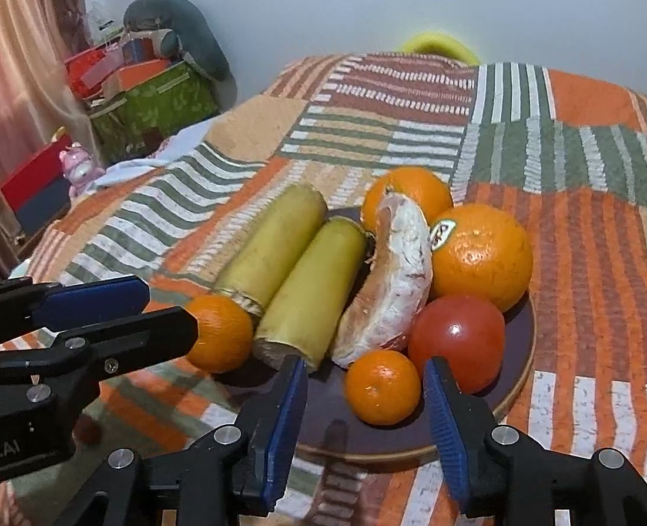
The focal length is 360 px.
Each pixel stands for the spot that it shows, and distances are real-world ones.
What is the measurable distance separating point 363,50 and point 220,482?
1.372 metres

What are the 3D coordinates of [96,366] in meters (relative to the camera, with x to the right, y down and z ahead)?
(-0.069, 0.030, 0.091)

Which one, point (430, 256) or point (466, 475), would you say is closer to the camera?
point (466, 475)

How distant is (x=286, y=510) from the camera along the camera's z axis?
0.460 feet

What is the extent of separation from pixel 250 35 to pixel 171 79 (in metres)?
0.370

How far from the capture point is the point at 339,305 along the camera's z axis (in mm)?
194

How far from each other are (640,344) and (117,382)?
1.104ft

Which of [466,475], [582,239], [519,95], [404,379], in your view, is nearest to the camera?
[466,475]

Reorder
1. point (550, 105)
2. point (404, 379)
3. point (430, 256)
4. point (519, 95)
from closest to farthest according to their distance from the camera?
point (404, 379) → point (430, 256) → point (550, 105) → point (519, 95)

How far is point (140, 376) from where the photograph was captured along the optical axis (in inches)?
8.34

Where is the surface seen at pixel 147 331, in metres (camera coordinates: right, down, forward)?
(-0.060, 0.022, 0.111)

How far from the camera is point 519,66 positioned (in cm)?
42.6

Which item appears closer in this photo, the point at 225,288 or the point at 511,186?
the point at 225,288

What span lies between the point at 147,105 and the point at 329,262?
139.3cm

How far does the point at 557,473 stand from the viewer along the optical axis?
5.6 centimetres

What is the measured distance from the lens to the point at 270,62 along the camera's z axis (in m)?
1.337

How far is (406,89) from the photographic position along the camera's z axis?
1.443ft

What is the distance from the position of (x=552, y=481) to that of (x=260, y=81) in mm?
1631

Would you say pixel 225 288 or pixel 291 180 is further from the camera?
pixel 291 180

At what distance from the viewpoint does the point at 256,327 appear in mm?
189

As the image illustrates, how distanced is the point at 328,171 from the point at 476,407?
311 millimetres

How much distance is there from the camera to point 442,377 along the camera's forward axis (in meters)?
0.099

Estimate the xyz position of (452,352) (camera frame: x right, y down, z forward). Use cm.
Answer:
(5.5, 3.8, 14.6)
